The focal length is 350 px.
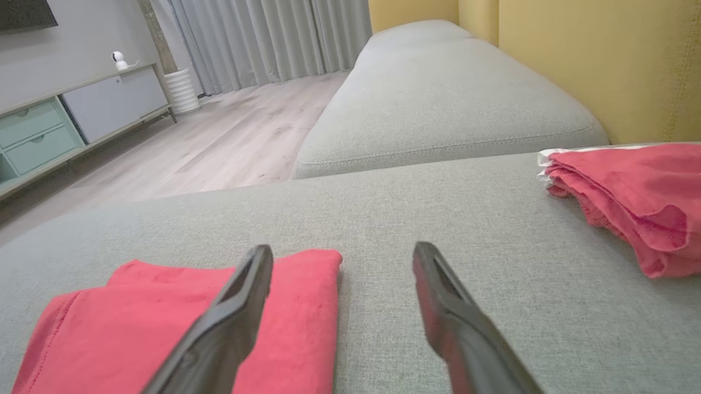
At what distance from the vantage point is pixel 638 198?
0.739 feet

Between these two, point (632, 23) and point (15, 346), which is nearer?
point (15, 346)

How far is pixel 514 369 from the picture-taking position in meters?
0.065

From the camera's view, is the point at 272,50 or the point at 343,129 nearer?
the point at 343,129

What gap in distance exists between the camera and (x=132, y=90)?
2520 millimetres

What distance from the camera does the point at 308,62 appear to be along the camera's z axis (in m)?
3.663

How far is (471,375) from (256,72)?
4096 millimetres

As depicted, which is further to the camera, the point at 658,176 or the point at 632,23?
the point at 632,23

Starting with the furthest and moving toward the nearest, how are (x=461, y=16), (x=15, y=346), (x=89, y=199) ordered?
(x=461, y=16), (x=89, y=199), (x=15, y=346)

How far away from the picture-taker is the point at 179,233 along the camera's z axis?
389 mm

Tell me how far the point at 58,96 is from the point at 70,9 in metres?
0.941

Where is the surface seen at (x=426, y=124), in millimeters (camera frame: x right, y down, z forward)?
(135, -128, 641)

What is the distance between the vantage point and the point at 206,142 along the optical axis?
7.347 feet

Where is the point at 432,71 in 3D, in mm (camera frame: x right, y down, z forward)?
(211, -324, 939)

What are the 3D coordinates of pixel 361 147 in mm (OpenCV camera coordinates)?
(19, -87, 636)

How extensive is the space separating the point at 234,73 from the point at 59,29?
5.501 feet

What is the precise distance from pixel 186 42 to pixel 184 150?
2198 mm

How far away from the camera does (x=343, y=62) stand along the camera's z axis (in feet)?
11.855

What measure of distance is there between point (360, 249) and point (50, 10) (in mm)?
3026

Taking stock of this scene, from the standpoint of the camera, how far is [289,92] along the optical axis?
3.139 m

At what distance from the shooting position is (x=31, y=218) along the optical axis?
1.652m

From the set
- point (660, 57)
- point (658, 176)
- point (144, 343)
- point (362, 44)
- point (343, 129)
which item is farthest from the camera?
point (362, 44)

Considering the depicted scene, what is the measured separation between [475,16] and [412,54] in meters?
0.742
